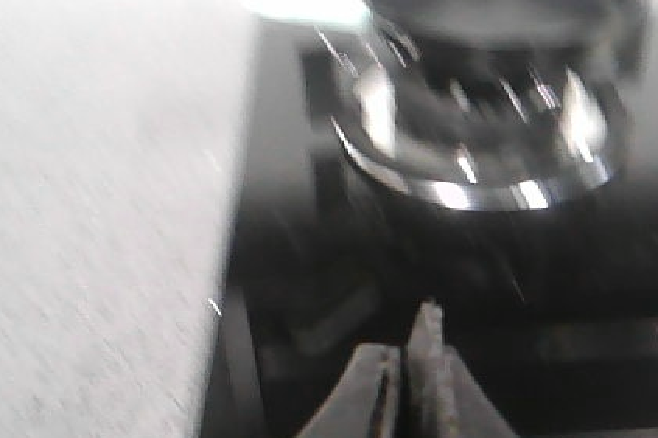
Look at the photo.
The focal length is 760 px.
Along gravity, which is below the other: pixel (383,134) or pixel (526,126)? Pixel (383,134) is lower.
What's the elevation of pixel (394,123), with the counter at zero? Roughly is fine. Its height is 19 millimetres.
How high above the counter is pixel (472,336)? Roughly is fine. It's 0 millimetres up.
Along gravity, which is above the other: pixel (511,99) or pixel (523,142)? Pixel (511,99) is higher.
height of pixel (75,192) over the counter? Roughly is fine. Its height is 0 millimetres.
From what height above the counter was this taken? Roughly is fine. It's 246 millimetres up.
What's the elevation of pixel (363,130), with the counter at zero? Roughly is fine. It's 16 millimetres up.
